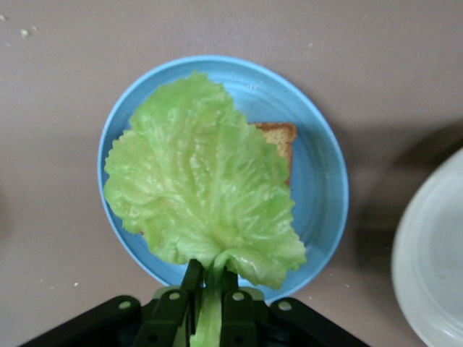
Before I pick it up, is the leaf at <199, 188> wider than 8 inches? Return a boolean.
false
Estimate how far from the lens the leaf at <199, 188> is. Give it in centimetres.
~14.5 centimetres
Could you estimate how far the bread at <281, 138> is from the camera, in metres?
~0.195 metres
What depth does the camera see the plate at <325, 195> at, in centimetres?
~19.7 centimetres
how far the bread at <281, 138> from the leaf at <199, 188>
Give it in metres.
~0.078 metres
